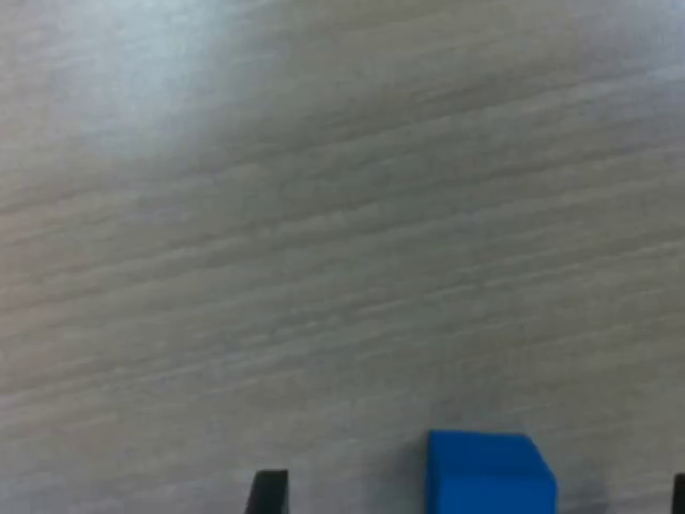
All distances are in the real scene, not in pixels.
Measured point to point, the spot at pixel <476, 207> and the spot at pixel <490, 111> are 0.02 m apart.
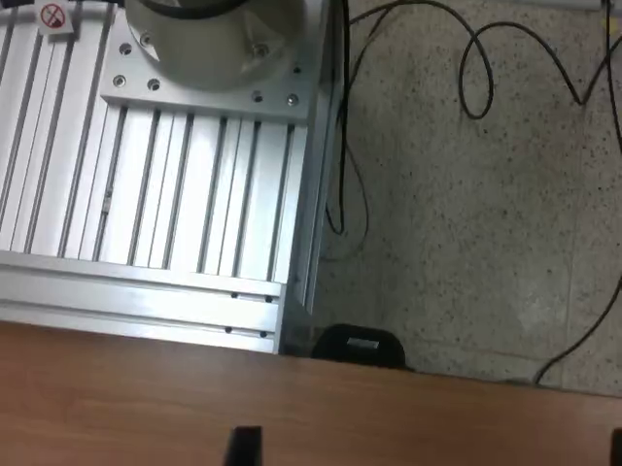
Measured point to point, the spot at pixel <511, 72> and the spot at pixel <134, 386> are 1.14 m apart.
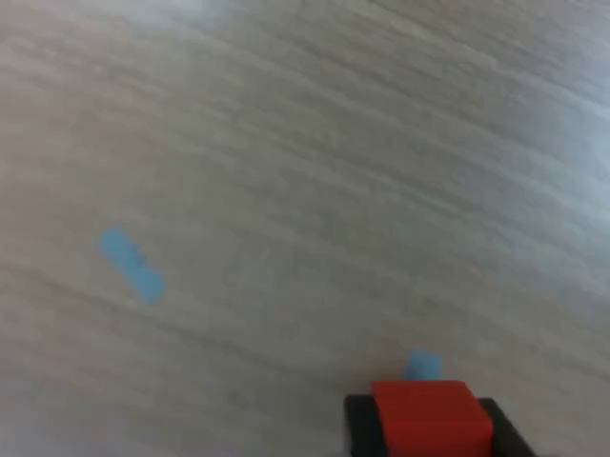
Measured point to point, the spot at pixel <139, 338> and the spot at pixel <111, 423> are 0.03 m apart.
